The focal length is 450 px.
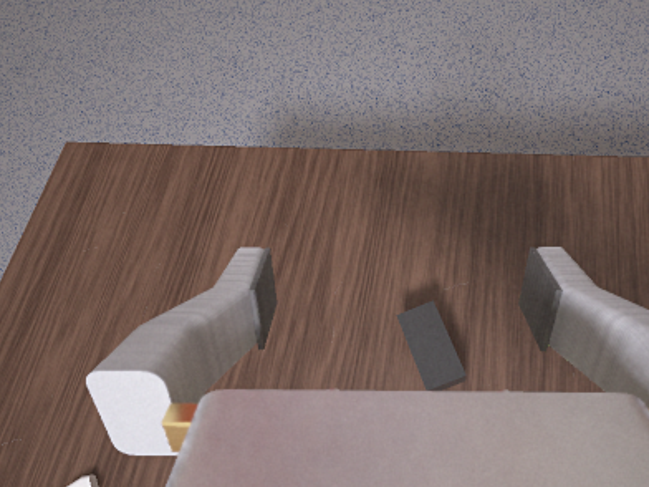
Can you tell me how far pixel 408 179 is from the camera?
387 millimetres

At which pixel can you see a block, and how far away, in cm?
(431, 348), 29.4 cm

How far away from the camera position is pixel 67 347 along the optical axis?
413 millimetres

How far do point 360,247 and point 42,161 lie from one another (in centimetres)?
162.7

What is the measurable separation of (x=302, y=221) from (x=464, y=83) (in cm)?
108.6

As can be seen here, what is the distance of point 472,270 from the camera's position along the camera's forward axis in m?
0.341

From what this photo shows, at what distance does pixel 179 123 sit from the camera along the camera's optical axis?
1.527m

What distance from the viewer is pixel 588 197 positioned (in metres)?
0.338

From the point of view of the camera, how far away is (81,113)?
1.674m

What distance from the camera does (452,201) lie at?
368mm

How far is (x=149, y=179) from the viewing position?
46.6cm

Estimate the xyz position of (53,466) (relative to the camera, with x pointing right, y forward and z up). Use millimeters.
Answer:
(-212, 372, -177)

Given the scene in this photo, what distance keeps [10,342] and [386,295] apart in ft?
1.141

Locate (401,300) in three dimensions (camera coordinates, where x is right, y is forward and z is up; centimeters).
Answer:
(6.2, 34.7, -4.5)
